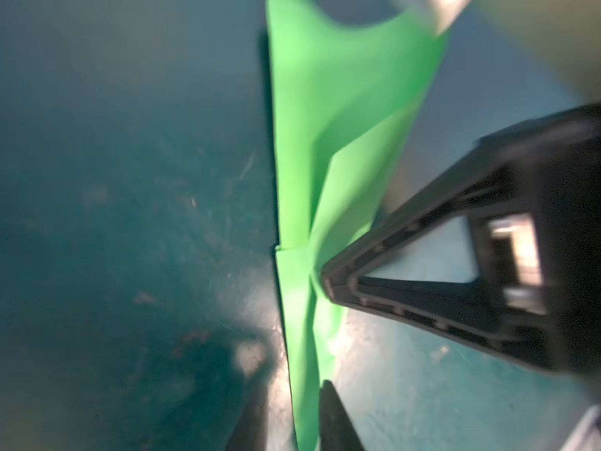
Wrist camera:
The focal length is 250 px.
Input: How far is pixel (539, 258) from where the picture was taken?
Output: 2.6 inches
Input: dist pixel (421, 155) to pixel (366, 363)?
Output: 4.7 inches
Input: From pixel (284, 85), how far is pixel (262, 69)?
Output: 0.5 inches
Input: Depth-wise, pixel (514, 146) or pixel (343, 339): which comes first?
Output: pixel (514, 146)
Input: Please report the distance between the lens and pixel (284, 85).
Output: 4.9 inches
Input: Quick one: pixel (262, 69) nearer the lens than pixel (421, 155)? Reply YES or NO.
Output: YES
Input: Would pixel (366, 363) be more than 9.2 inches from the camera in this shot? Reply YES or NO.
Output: NO
